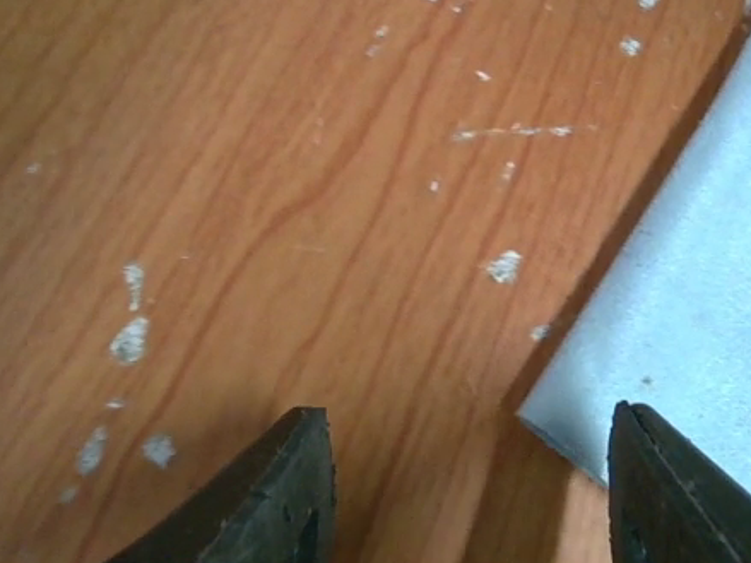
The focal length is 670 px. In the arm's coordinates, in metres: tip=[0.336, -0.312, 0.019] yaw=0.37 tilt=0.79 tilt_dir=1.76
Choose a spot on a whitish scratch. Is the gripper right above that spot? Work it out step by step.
Whitish scratch: pixel (129, 346)
Going straight down, the gripper lands at: (458, 448)
Error right in the image ≈ -0.050 m
Error up in the image ≈ 0.014 m
Image right, in the arm's axes = (cos(yaw), sin(yaw)) = (cos(0.37), sin(0.37)) = (0.932, 0.362)
Image up, in the arm's axes = (-sin(yaw), cos(yaw)) = (-0.362, 0.932)
Move = error right × image right + error up × image up = -0.050 × (0.932, 0.362) + 0.014 × (-0.362, 0.932) = (-0.052, -0.005) m
New position = tip + move = (0.336, -0.312) + (-0.052, -0.005) = (0.284, -0.317) m
Distance to move = √((-0.052)² + (-0.005)²) = 0.052 m
Lined up (within 0.02 m)? 0.052 ≥ 0.02, so no
